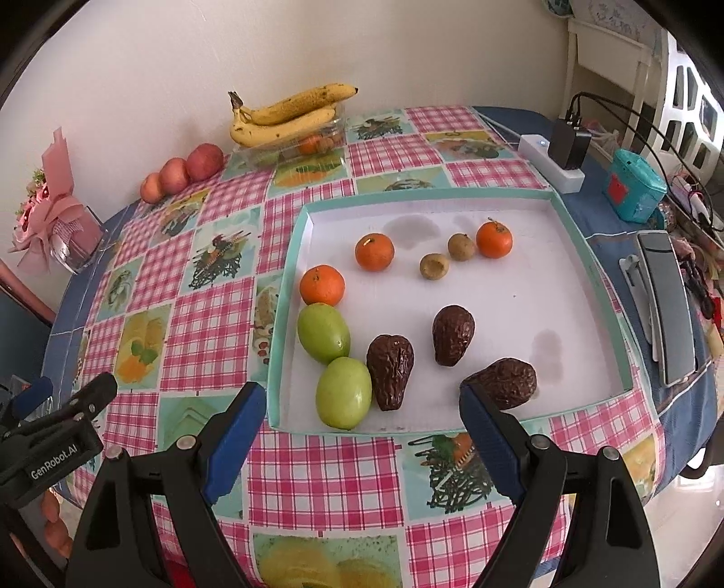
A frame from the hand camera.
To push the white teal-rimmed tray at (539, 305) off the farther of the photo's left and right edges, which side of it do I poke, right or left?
Right.
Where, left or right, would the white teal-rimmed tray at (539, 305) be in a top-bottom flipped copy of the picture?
Right.
